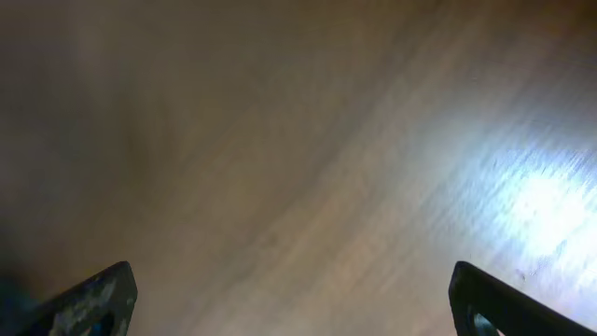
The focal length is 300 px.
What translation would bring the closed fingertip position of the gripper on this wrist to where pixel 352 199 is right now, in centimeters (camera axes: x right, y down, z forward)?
(5.9, -0.1, 22.4)

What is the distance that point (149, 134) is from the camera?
329 mm

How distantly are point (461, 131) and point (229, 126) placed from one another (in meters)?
0.24

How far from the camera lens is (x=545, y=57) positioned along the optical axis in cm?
28.7

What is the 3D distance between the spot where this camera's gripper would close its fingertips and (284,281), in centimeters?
25.9

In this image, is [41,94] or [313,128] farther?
[41,94]

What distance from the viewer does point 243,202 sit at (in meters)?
0.33

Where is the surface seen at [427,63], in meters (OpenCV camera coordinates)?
(0.130, -0.101, 0.296)

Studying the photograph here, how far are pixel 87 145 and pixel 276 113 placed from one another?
0.22 meters

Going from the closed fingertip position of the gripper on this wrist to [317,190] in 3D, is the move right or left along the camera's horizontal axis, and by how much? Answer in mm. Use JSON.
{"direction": "right", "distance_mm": 23}

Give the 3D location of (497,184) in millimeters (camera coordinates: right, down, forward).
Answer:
(205, 18, 305)

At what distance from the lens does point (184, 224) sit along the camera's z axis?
0.34 meters

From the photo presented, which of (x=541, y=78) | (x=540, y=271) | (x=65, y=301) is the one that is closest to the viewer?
(x=65, y=301)

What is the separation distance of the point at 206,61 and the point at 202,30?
3.1 centimetres

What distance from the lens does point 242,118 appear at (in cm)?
31.8

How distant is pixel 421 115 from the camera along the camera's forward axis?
30.3 centimetres

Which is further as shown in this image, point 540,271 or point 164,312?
point 164,312

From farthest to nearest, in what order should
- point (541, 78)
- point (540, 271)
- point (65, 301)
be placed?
point (540, 271)
point (541, 78)
point (65, 301)

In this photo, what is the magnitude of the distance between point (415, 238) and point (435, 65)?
177 mm

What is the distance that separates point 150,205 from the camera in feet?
1.11

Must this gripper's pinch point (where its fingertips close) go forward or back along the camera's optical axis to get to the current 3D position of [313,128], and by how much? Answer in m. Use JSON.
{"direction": "forward", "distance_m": 0.219}

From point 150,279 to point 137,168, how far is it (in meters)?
0.13

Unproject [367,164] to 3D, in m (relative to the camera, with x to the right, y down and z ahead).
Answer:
(0.074, -0.002, 0.313)

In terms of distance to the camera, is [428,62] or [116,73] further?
[116,73]

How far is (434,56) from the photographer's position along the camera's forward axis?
0.967 ft

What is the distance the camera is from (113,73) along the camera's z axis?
32.4 cm

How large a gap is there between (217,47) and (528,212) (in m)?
0.36
